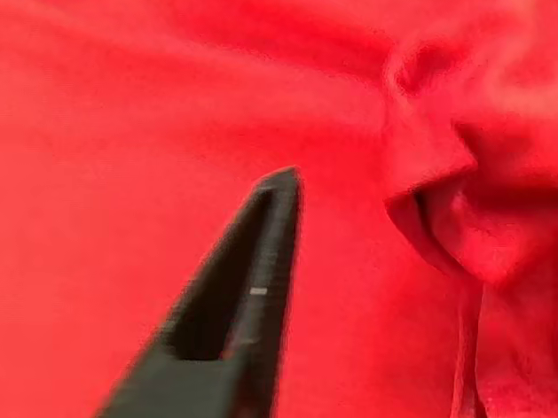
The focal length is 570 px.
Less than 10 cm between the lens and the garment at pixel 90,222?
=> no
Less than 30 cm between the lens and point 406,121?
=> yes
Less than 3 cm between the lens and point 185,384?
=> no
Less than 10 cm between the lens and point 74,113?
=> no
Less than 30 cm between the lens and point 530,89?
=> yes
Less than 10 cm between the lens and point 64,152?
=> no
